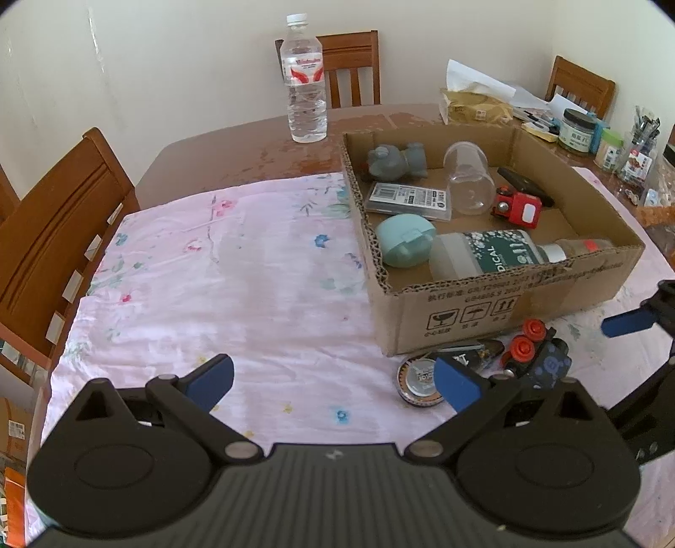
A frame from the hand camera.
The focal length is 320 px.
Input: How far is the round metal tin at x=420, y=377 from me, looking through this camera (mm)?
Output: About 201 millimetres.
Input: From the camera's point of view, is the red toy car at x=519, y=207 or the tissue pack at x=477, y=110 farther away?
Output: The tissue pack.
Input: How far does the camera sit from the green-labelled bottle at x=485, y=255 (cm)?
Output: About 20.7 centimetres.
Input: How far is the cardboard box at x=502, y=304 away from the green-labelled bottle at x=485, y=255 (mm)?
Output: About 38 millimetres.
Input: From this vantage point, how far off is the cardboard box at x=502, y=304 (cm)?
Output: About 18.9 centimetres.
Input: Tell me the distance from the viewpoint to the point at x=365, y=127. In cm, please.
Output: About 50.9 centimetres.
